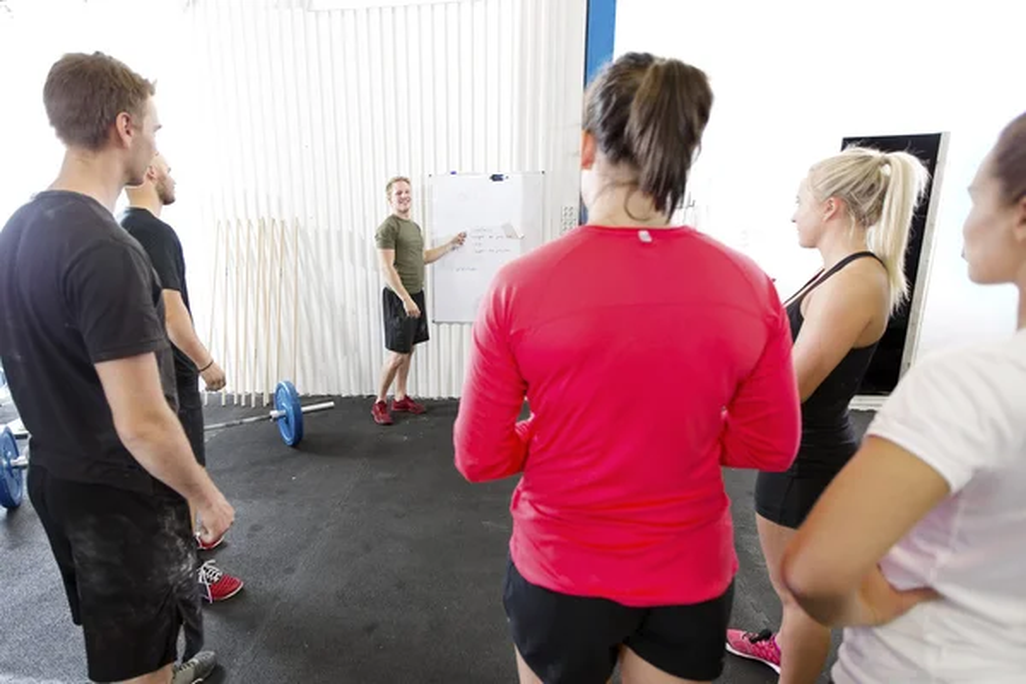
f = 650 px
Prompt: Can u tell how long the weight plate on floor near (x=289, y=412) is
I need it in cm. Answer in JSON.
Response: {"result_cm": 43.3}

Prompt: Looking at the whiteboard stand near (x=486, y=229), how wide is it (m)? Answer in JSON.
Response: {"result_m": 0.807}

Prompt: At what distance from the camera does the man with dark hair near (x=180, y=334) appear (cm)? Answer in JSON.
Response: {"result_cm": 266.9}

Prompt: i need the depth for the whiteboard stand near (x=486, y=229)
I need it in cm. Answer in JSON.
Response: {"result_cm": 497.8}

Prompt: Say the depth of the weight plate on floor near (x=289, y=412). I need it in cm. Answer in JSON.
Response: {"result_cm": 426.6}

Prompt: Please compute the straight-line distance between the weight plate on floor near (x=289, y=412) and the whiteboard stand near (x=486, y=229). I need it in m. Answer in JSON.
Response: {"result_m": 1.961}

